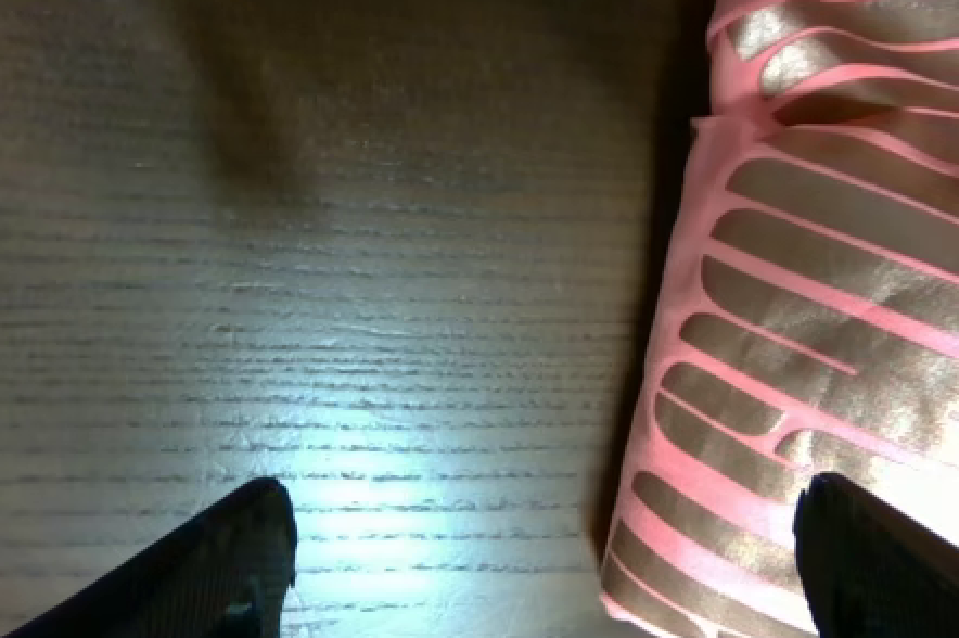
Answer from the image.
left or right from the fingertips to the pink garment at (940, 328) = Right
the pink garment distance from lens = 13.0 centimetres
